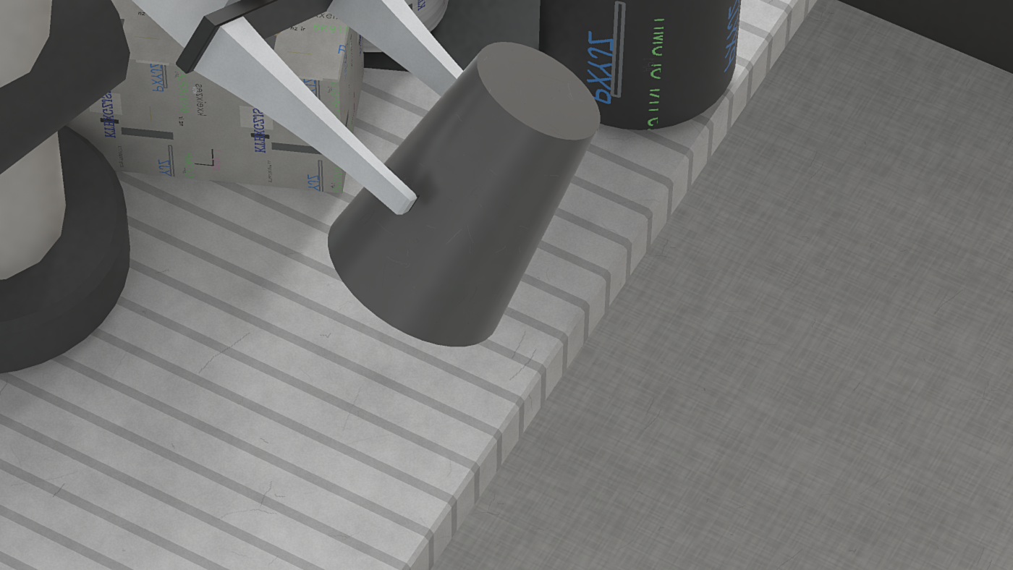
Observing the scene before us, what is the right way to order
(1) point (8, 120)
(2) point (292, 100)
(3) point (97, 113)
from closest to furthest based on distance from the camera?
(2) point (292, 100), (1) point (8, 120), (3) point (97, 113)

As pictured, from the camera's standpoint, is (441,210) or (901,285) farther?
(901,285)

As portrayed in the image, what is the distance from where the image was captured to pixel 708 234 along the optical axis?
2.85 metres

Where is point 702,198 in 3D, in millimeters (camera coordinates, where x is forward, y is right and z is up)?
(2867, 132, 58)

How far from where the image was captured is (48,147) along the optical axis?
178.1 centimetres

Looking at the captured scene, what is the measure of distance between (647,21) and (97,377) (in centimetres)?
28.3

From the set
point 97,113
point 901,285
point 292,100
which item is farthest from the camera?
point 901,285

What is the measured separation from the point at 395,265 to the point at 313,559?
319mm

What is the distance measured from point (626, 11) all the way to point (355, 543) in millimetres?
261

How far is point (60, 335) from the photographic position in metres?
1.82

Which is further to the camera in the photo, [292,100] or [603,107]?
[603,107]

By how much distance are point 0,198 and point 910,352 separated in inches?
44.36

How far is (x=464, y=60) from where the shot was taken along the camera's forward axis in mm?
1935

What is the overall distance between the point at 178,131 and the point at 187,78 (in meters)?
0.04

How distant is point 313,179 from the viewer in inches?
74.19

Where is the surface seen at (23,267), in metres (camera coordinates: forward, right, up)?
(1.818, -0.206, 0.008)

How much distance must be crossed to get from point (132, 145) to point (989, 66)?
1.18 m

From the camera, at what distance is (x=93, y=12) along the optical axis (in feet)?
5.69

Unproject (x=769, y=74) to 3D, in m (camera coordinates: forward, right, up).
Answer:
(2.934, 0.181, 0.145)

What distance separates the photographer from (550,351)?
1840mm

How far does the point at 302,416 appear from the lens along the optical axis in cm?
181.8

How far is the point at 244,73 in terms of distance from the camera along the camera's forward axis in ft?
4.83

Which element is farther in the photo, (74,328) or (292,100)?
(74,328)
